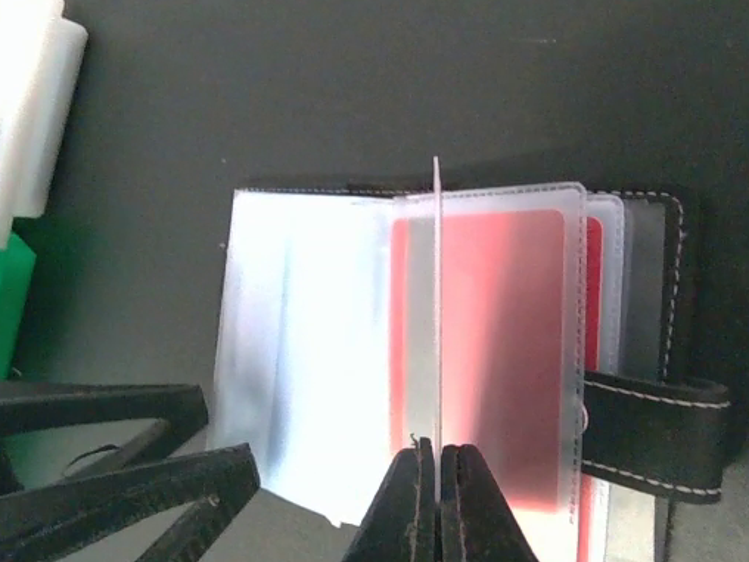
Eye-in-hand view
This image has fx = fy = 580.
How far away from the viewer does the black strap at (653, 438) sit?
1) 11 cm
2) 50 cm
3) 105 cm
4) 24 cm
1) 11 cm
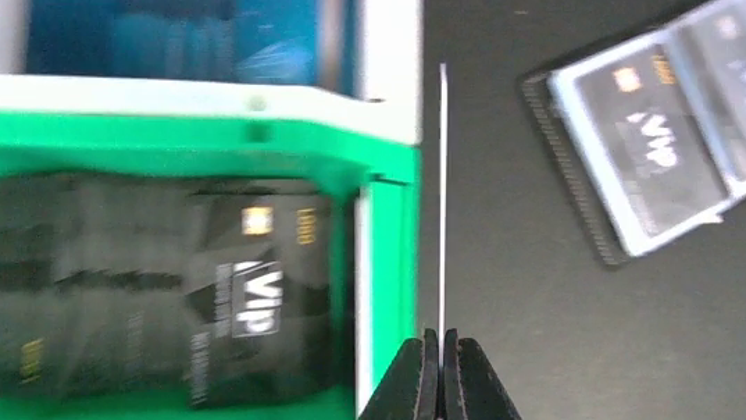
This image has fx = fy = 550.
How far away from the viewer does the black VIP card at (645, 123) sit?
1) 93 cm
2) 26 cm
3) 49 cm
2) 26 cm
